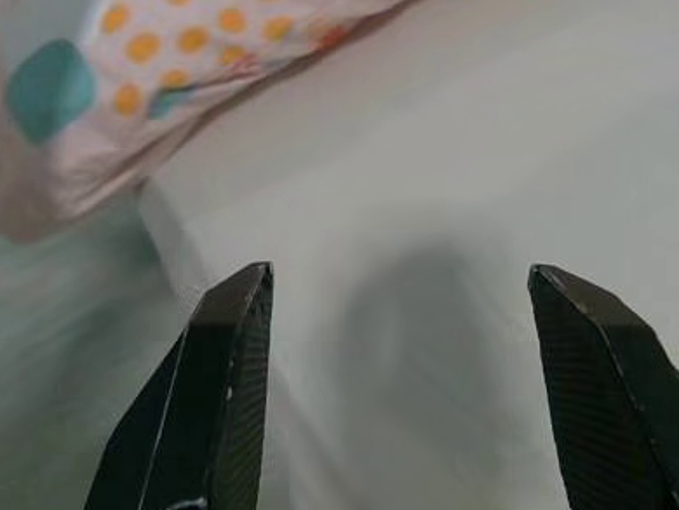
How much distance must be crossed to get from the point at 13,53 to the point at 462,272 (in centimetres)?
24.4

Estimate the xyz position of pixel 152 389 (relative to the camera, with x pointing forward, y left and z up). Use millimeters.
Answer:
(81, 21, -15)

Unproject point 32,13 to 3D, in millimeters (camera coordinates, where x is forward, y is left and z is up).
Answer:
(340, 150, 118)

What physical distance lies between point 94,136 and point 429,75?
16.9 cm

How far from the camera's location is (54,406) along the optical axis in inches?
32.59

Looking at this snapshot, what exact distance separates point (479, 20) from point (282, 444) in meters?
0.237

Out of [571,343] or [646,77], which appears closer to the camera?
[571,343]

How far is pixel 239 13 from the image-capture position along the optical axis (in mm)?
343

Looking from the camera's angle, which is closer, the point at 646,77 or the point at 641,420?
the point at 641,420

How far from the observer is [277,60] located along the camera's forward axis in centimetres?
37.1

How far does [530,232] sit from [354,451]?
0.374 feet

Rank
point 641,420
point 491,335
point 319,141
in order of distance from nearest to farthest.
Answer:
point 641,420
point 491,335
point 319,141

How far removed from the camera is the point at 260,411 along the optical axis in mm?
96

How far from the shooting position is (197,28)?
0.339 metres

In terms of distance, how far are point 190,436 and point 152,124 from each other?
304 mm

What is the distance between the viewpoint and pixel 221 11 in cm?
34.0

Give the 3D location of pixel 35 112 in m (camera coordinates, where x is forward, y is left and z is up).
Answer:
(0.347, 0.150, 0.070)

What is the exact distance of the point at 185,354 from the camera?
3.34 inches

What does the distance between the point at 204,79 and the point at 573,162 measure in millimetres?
183

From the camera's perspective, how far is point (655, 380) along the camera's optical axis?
0.080 meters

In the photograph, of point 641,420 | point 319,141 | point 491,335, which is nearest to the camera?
point 641,420

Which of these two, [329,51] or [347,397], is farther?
[329,51]

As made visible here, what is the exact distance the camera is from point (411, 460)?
263 mm
